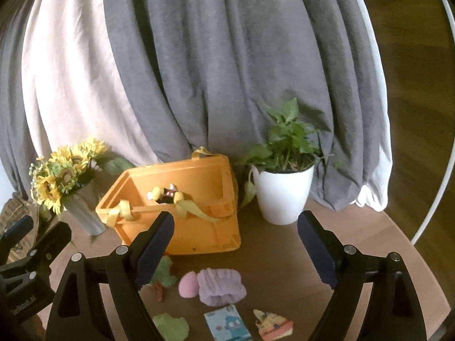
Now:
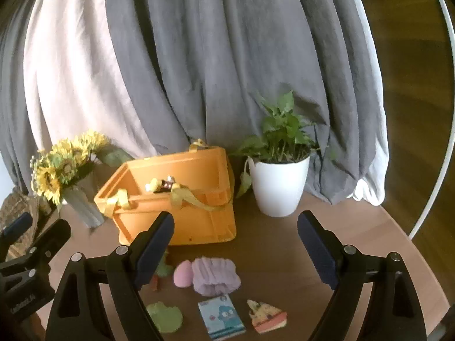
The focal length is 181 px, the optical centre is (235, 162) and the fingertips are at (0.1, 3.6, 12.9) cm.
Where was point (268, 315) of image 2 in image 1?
[274, 325]
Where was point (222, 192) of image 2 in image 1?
[227, 204]
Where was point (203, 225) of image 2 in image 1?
[207, 235]
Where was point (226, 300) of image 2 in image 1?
[232, 311]
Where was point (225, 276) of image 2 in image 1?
[231, 287]
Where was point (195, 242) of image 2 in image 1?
[199, 252]
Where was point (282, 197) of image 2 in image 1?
[286, 205]
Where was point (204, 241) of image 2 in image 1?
[208, 251]
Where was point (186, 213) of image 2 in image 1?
[190, 224]
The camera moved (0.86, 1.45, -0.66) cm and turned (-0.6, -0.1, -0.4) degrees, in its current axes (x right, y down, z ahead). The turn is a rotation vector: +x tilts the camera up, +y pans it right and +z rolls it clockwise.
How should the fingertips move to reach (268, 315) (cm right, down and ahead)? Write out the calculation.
Same point in image 1: (274, 325)
Lens distortion: too large to triangulate
Depth by eye ≈ 18.1 cm
Right of the camera ≈ 4.5 cm
Down from the camera ≈ 21.5 cm
Offset = (right, down, depth) − fingertips = (4.5, 21.5, 18.1) − (0.1, 3.6, 12.9) = (4.4, 17.9, 5.2) cm
Would closing now pinch that exact spot? no
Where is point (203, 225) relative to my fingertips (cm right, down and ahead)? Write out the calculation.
Same point in image 1: (207, 235)
Lens distortion: small
Without the rotation = (207, 235) rotated by (0.6, 0.1, 0.4) degrees = (207, 233)
Parallax in y = 233 − 225 = 8 px, too small to triangulate
Depth by eye ≈ 34.3 cm
Right of the camera ≈ -6.4 cm
Down from the camera ≈ 12.7 cm
Offset = (right, down, depth) − fingertips = (-6.4, 12.7, 34.3) − (0.1, 3.6, 12.9) = (-6.5, 9.1, 21.4) cm
Would closing now pinch that exact spot? no
